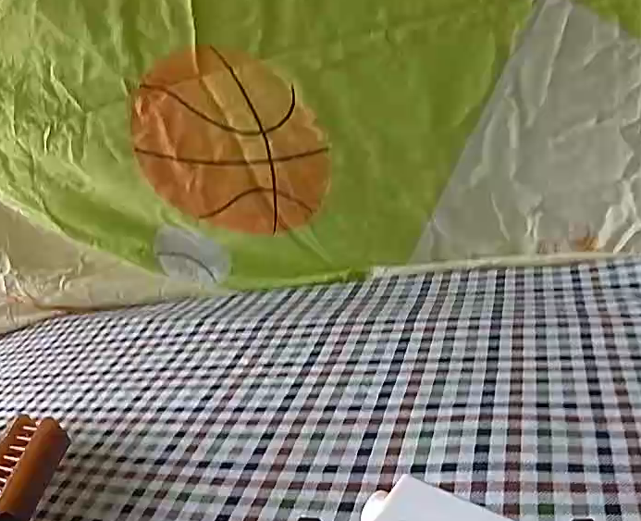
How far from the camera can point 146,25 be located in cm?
39.7

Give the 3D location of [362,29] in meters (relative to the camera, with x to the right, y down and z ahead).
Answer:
(0.022, -0.163, 0.375)

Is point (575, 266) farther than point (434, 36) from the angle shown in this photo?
Yes

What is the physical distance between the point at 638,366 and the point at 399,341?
0.15 meters

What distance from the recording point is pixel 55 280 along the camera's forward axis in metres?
0.52

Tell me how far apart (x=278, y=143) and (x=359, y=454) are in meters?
0.25

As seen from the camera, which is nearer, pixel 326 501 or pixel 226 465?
pixel 326 501

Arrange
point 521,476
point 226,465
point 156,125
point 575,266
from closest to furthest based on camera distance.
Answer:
point 521,476
point 226,465
point 575,266
point 156,125

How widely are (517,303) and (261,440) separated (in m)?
0.20

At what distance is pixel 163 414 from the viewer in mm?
326

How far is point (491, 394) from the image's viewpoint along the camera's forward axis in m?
0.27

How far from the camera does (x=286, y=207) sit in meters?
0.44

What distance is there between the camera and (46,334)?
0.51 m

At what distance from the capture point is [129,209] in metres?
0.47

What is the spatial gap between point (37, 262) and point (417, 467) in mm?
443

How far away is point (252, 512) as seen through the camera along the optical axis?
8.99 inches

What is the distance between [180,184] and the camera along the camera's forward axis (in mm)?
444

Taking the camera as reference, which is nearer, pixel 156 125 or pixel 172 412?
pixel 172 412

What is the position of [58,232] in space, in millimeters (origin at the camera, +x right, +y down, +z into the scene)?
(-247, -37, 497)

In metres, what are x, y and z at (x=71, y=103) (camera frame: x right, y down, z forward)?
(-0.209, -0.138, 0.431)

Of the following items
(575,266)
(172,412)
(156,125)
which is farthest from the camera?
(156,125)

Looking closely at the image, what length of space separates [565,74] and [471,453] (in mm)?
272

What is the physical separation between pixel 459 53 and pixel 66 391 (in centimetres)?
36.6
